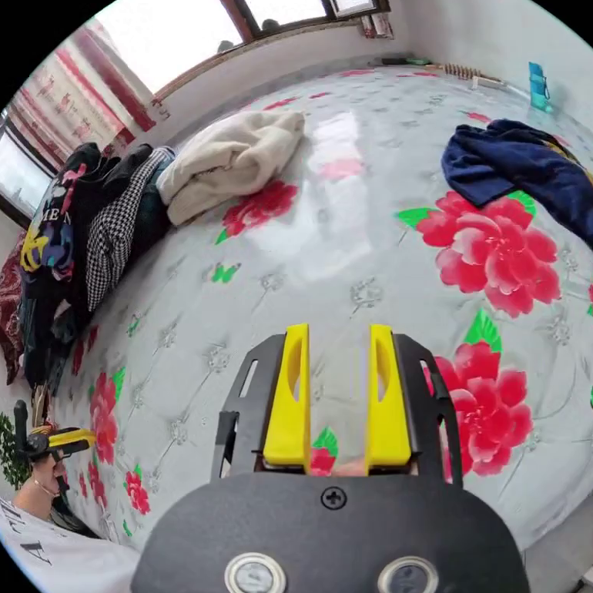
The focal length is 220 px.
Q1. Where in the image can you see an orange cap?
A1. I don't see the orange cap anywhere in the frame.

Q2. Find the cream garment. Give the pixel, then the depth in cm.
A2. <232, 158>, 36.7 cm

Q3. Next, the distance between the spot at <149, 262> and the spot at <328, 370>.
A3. 49.8 cm

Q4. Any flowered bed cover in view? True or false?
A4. True

